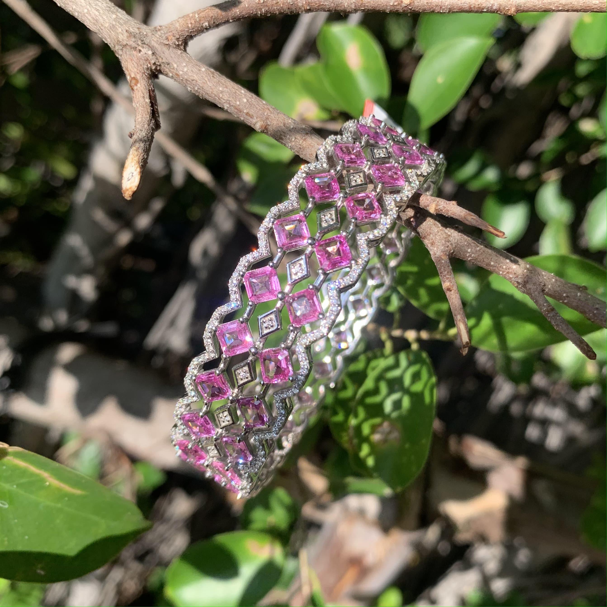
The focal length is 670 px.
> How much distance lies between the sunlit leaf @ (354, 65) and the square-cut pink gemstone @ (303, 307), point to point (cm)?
5.9
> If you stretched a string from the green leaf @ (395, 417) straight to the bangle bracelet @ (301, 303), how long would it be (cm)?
3.5
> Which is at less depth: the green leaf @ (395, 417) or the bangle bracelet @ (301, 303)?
bangle bracelet
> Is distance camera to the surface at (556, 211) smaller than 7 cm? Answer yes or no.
No
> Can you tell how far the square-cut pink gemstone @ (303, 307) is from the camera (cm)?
10.9
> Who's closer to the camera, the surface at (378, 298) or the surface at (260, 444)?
surface at (260, 444)
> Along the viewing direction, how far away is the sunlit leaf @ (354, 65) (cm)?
13.8
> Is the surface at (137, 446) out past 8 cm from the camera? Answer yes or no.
Yes
